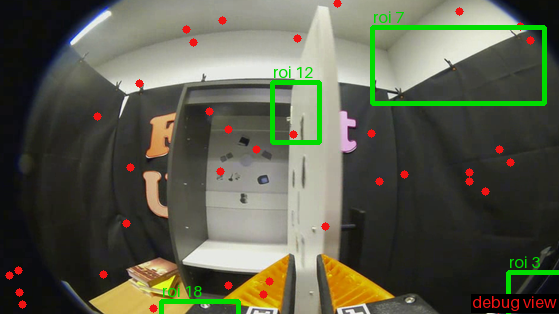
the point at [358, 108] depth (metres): 1.255
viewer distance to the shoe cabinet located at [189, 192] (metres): 0.609
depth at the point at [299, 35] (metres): 1.431
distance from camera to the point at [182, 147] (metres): 0.566
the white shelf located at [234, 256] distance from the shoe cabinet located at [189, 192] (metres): 0.288
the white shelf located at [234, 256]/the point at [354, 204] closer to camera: white shelf located at [234, 256]
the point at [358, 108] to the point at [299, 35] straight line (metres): 0.975
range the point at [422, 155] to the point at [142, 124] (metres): 1.858
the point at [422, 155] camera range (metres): 1.025
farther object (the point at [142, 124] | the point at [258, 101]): point at [142, 124]
